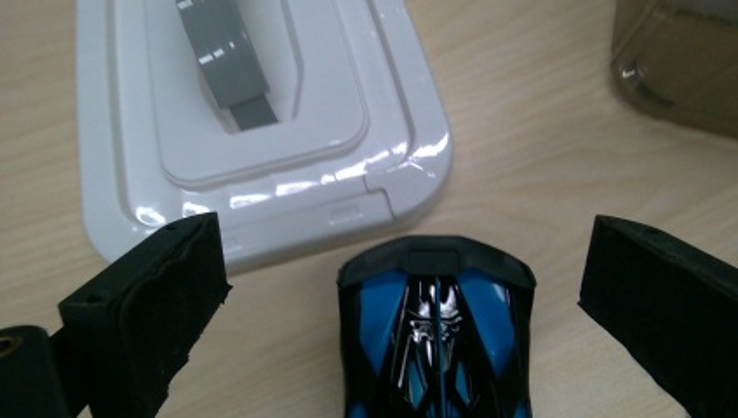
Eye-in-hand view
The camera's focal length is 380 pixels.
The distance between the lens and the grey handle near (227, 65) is 6.3 inches.
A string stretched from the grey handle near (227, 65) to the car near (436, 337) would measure 5.4 inches.
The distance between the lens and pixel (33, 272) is 6.5 inches.
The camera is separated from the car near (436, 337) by 4.7 inches.
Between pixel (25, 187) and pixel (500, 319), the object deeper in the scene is pixel (25, 187).
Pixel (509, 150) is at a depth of 7.2 inches.
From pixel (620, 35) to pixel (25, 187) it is 12.4 inches.
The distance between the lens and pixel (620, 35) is 8.1 inches.
